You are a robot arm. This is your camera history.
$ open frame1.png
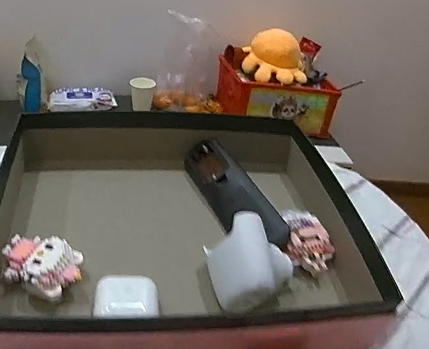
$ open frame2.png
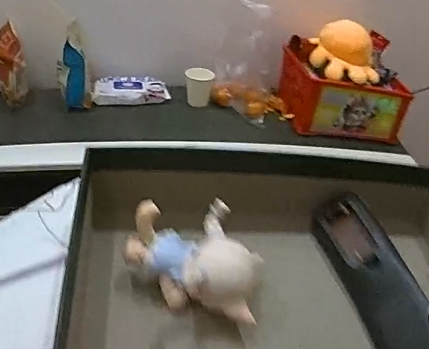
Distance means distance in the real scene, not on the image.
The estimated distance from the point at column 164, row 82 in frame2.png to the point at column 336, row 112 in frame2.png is 464 mm.
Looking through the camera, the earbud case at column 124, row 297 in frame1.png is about 247 mm away.
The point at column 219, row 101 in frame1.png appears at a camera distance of 1277 mm.
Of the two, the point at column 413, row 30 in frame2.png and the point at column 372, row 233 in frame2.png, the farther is the point at column 413, row 30 in frame2.png.
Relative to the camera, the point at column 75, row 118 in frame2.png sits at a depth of 939 mm.
